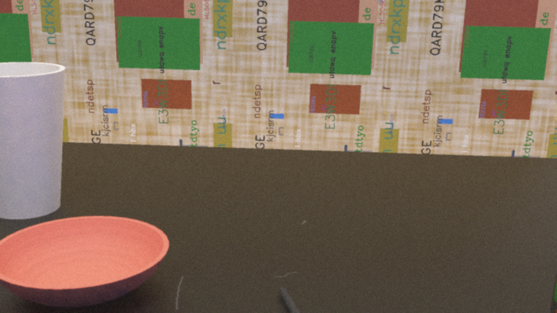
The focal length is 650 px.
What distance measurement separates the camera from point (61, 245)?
410 millimetres

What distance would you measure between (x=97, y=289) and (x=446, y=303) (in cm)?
19.5

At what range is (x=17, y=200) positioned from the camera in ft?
1.560

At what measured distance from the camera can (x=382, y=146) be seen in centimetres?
79.8

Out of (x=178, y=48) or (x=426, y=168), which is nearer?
(x=426, y=168)

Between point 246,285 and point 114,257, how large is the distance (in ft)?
0.286

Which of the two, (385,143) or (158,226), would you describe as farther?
(385,143)

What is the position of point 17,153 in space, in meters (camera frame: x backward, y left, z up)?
(-0.462, 0.186, 0.002)

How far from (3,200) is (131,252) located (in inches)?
5.17

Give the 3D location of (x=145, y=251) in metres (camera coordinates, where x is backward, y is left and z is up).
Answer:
(-0.402, 0.082, -0.059)

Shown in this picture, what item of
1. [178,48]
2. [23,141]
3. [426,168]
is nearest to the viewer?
[23,141]

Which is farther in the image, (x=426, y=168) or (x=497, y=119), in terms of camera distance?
(x=497, y=119)

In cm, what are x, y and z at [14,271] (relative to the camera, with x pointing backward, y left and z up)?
(-37.5, 15.2, -6.7)

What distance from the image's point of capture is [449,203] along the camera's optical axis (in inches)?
21.13

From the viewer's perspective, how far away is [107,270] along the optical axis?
1.297 ft

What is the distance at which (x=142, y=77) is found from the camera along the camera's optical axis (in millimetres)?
785

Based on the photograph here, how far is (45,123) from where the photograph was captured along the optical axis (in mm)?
468

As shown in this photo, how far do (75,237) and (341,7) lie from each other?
454 mm

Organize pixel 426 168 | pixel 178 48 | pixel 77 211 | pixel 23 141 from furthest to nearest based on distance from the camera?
1. pixel 178 48
2. pixel 426 168
3. pixel 77 211
4. pixel 23 141

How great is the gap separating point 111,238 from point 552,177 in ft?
1.358

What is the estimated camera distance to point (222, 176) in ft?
1.943

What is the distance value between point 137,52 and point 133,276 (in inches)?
18.88

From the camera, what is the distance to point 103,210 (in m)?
0.502
